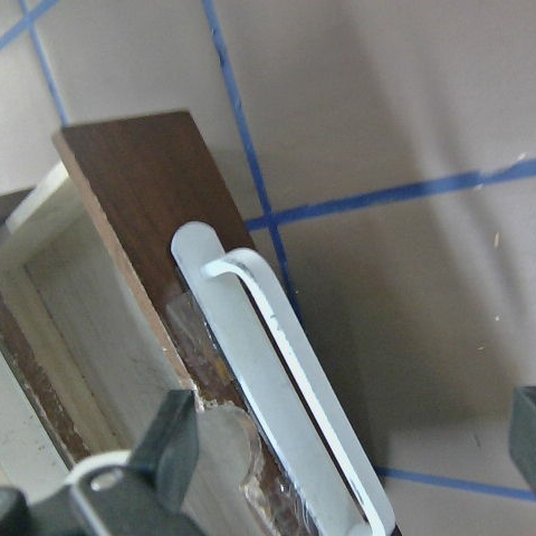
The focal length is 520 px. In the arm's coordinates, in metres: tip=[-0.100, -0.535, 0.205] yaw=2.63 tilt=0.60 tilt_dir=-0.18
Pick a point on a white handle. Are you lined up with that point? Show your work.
White handle: at (220, 296)
Spot straight below the gripper: (522, 221)
Offset right in the image ~ -0.098 m
Offset up in the image ~ -0.011 m
Image right, in the arm's axes = (cos(yaw), sin(yaw)) = (cos(2.63), sin(2.63)) = (-0.872, 0.490)
Image up, in the arm's axes = (-sin(yaw), cos(yaw)) = (-0.490, -0.872)
Move = offset right * image right + offset up * image up = -0.098 * (-0.872, 0.490) + (-0.011) * (-0.490, -0.872) = (0.091, -0.038) m
New position = tip + move = (-0.100, -0.535) + (0.091, -0.038) = (-0.009, -0.573) m
Distance to move = sqrt(0.091**2 + (-0.038)**2) = 0.099 m
Lined up (within 0.02 m)? 0.099 >= 0.02, so no
